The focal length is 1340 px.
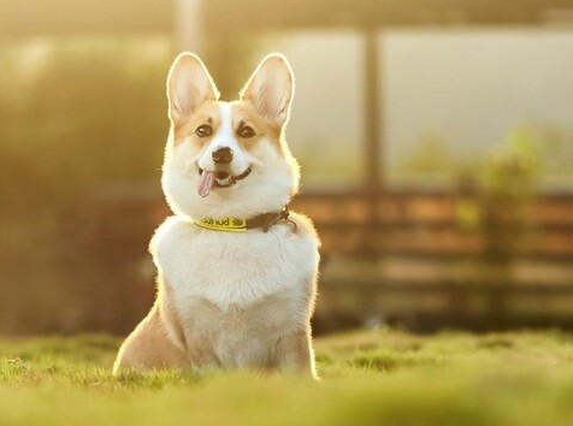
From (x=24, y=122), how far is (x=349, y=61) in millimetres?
42630

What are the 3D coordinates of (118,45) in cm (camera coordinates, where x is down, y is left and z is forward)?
(-251, 251, 1995)

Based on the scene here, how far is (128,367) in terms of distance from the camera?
5.44 m

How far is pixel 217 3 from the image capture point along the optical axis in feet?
53.7

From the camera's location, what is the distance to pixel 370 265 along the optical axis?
44.8 ft

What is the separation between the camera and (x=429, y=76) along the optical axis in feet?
234

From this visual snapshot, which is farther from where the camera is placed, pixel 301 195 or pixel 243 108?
pixel 301 195

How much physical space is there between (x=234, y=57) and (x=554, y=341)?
14995mm

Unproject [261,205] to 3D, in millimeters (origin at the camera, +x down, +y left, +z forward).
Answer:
(-30, 95, 5128)

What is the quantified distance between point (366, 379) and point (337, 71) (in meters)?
47.8

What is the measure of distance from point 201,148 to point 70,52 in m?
13.5

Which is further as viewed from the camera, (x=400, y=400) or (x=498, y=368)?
(x=498, y=368)

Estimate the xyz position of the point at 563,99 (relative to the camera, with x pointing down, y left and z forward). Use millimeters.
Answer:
(-4467, -10891, 52635)

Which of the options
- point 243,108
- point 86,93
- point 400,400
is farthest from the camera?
point 86,93

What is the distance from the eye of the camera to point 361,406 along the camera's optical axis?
3.65 m

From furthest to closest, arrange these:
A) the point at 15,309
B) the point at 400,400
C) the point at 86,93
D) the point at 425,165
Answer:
the point at 425,165
the point at 86,93
the point at 15,309
the point at 400,400

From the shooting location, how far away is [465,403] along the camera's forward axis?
3.65m

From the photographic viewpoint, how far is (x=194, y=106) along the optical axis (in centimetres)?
529

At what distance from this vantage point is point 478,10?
18.2m

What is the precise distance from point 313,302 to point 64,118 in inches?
406

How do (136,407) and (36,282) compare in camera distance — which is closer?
(136,407)

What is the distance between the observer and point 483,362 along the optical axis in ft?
20.3

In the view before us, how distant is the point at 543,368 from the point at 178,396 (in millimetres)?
1933
